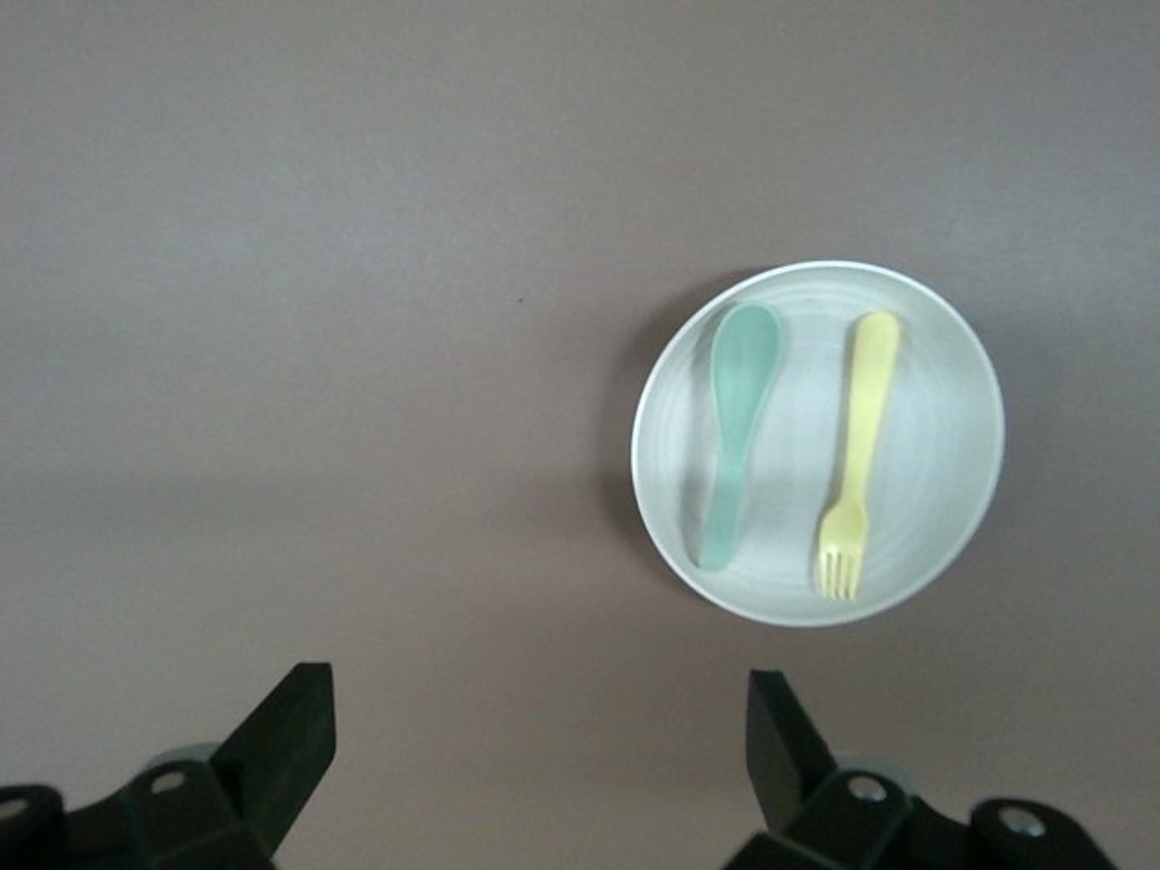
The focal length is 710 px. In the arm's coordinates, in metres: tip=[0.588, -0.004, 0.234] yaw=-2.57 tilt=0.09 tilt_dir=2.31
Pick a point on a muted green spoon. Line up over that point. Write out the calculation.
Muted green spoon: pixel (747, 343)
Where the gripper would land: (561, 479)
Error right in the image ≈ 0.101 m
Error up in the image ≈ 0.075 m
Image right, in the arm's axes = (cos(yaw), sin(yaw)) = (cos(-2.57), sin(-2.57)) = (-0.841, -0.541)
Image up, in the arm's axes = (-sin(yaw), cos(yaw)) = (0.541, -0.841)
Move = error right × image right + error up × image up = 0.101 × (-0.841, -0.541) + 0.075 × (0.541, -0.841) = (-0.044, -0.118) m
Target = tip + move = (0.588, -0.004) + (-0.044, -0.118) = (0.544, -0.122) m
Length of the move = √((-0.044)² + (-0.118)²) = 0.126 m
Already lined up (within 0.02 m)? 0.126 ≥ 0.02, so no
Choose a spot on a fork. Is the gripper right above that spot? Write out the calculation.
Fork: pixel (843, 533)
Where the gripper would land: (561, 479)
Error right in the image ≈ 0.161 m
Error up in the image ≈ -0.035 m
Image right, in the arm's axes = (cos(yaw), sin(yaw)) = (cos(-2.57), sin(-2.57)) = (-0.841, -0.541)
Image up, in the arm's axes = (-sin(yaw), cos(yaw)) = (0.541, -0.841)
Move = error right × image right + error up × image up = 0.161 × (-0.841, -0.541) + (-0.035) × (0.541, -0.841) = (-0.154, -0.058) m
Target = tip + move = (0.588, -0.004) + (-0.154, -0.058) = (0.434, -0.062) m
Length of the move = √((-0.154)² + (-0.058)²) = 0.165 m
Lined up (within 0.02 m)? 0.165 ≥ 0.02, so no
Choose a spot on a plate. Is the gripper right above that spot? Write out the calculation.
Plate: pixel (939, 439)
Where the gripper would land: (561, 479)
Error right in the image ≈ 0.215 m
Error up in the image ≈ 0.019 m
Image right, in the arm's axes = (cos(yaw), sin(yaw)) = (cos(-2.57), sin(-2.57)) = (-0.841, -0.541)
Image up, in the arm's axes = (-sin(yaw), cos(yaw)) = (0.541, -0.841)
Move = error right × image right + error up × image up = 0.215 × (-0.841, -0.541) + 0.019 × (0.541, -0.841) = (-0.171, -0.132) m
Target = tip + move = (0.588, -0.004) + (-0.171, -0.132) = (0.417, -0.136) m
Length of the move = √((-0.171)² + (-0.132)²) = 0.216 m
Lined up (within 0.02 m)? 0.216 ≥ 0.02, so no
